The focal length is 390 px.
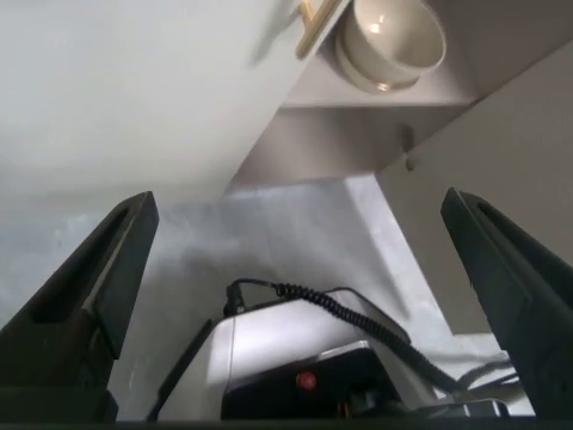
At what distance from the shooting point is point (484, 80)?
2.078ft

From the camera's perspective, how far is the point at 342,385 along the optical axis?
1.897 ft

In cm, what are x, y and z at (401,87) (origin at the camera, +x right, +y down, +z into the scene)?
(15.9, -17.7, 54.3)

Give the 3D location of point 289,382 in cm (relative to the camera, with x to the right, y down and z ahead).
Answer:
(0.3, 24.0, 55.3)

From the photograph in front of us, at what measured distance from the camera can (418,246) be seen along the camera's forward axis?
2.795 feet

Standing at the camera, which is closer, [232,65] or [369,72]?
[232,65]

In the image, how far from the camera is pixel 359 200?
978 millimetres

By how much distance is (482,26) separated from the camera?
2.044 ft

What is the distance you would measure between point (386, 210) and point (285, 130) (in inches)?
14.31

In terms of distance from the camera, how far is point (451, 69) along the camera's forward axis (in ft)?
2.07

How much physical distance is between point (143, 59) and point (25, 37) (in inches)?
2.83

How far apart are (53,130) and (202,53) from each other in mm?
150

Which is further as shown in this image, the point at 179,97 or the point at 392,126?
the point at 392,126

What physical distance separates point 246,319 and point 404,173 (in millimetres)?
470

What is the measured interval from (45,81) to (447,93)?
1.805 ft

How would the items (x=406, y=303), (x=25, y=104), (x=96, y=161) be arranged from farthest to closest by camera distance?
1. (x=406, y=303)
2. (x=96, y=161)
3. (x=25, y=104)

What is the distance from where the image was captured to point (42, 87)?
0.879 ft

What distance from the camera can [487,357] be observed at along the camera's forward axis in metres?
1.06

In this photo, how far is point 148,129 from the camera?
0.37 meters

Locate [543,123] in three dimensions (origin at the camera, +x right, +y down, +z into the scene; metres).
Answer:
(0.370, -0.132, 0.568)

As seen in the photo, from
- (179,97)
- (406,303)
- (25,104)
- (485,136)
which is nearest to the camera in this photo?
(25,104)

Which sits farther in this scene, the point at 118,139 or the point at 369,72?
the point at 369,72

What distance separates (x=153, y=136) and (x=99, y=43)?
144 mm
